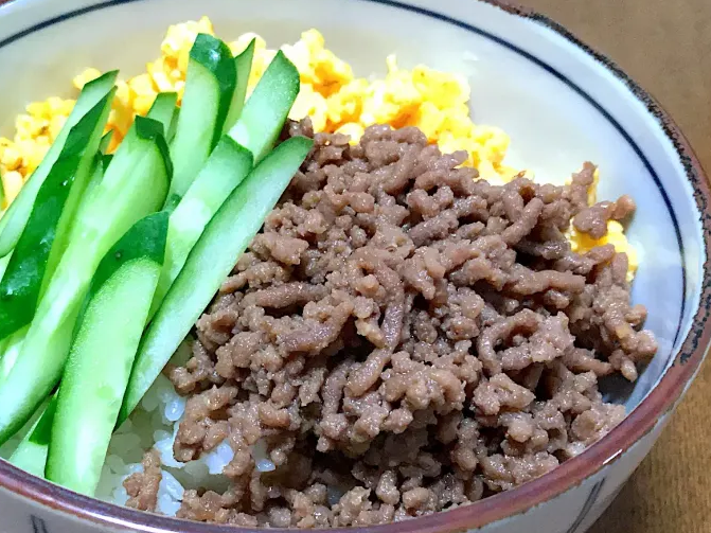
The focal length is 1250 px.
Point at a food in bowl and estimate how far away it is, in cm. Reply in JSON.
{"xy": [270, 291], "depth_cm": 20.4}
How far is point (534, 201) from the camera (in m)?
0.210
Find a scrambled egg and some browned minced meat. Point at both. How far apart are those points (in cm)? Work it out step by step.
Scrambled egg: at (315, 102), depth ≈ 24.1 cm
Browned minced meat: at (406, 339), depth ≈ 19.5 cm
Difference in the image plane ≈ 4.8 cm
Depth difference = 24.1 - 19.5 = 4.6 cm
Straight-line distance = √(difference in the image plane² + depth difference²) = √(4.8² + 4.6²) = 6.6 cm
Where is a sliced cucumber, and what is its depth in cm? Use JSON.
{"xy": [76, 276], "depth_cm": 21.2}
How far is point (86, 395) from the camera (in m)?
0.198
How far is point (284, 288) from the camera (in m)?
0.203
